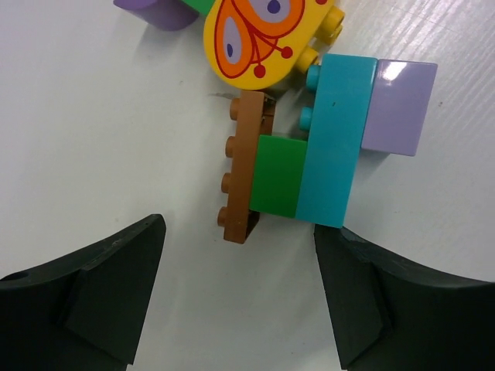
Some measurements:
### If this photo were rotated 180 degrees, would the purple brick @ (403, 86) end up left of centre?
yes

### Suppose a toy car drives from the purple brick @ (403, 86) straight to the photo's left side. Does it have to cross the middle of the photo?
yes

